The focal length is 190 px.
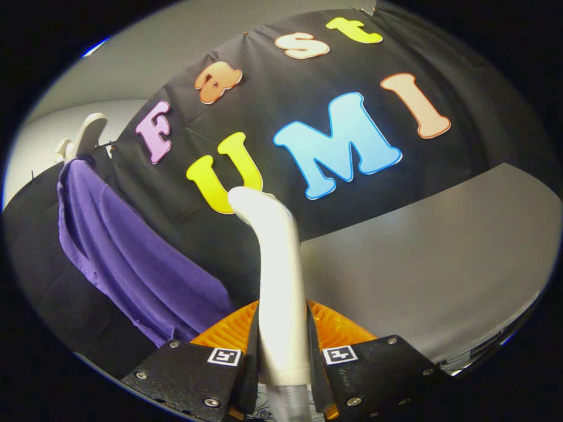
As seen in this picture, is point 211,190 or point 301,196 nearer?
point 301,196

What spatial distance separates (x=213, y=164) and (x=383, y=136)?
62.7 centimetres

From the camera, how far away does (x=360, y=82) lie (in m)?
0.444

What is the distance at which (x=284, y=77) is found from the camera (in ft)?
1.686

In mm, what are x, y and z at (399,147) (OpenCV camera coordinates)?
(373, -235, 495)

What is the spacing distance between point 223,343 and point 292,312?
0.152ft

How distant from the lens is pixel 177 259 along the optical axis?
23.5 centimetres

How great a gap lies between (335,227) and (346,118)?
1.408ft

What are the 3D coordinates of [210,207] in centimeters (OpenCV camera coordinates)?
(-29.9, -2.0, 77.8)

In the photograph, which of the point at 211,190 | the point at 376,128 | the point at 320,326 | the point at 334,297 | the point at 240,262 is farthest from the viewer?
the point at 240,262

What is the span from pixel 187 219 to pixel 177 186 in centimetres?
18.6

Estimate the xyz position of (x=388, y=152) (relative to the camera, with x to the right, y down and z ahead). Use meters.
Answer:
(0.336, -0.214, 0.513)

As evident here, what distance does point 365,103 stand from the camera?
474 mm

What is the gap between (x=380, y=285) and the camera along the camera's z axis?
222mm

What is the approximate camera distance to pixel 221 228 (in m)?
0.794

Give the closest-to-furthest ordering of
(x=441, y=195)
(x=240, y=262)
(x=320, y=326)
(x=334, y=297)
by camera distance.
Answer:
(x=320, y=326) < (x=334, y=297) < (x=441, y=195) < (x=240, y=262)

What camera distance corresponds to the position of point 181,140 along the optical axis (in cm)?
70.8

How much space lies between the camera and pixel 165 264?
22.2 centimetres

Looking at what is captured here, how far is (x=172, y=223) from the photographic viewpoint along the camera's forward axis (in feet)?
2.809

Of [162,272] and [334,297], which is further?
[334,297]

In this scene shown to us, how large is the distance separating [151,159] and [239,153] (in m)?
0.508

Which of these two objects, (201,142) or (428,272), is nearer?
(428,272)

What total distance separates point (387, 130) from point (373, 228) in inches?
15.18
